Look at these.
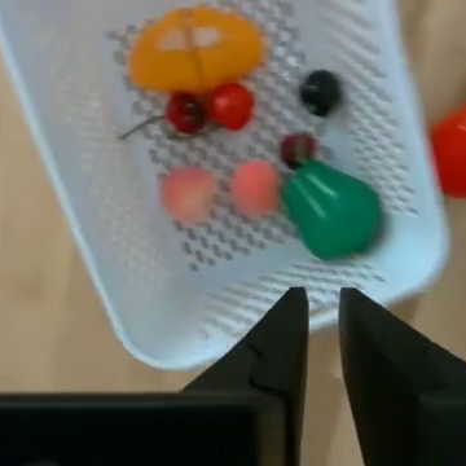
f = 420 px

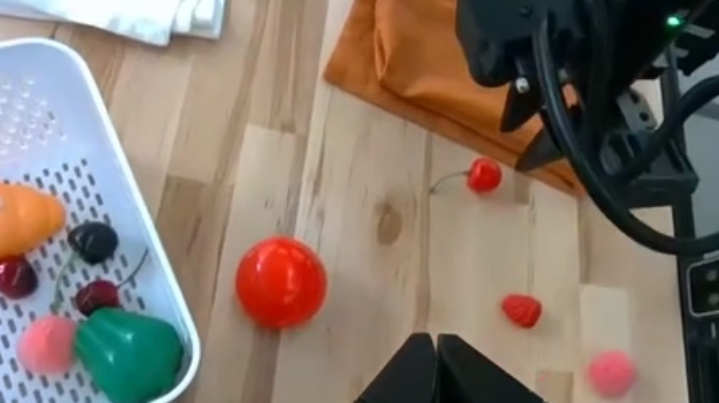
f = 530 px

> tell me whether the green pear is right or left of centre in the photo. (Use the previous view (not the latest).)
right
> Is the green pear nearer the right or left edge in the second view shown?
left
